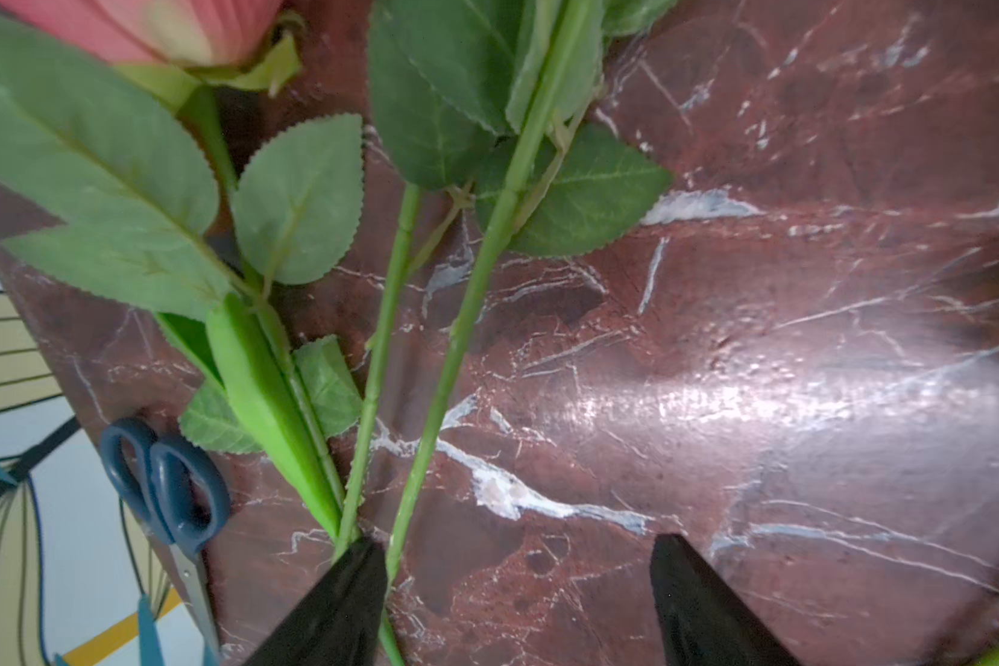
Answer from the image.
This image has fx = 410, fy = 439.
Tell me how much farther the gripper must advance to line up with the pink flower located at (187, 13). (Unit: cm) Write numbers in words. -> five centimetres
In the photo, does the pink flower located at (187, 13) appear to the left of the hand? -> yes
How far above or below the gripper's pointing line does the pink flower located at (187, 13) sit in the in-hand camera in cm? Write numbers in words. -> up ten centimetres
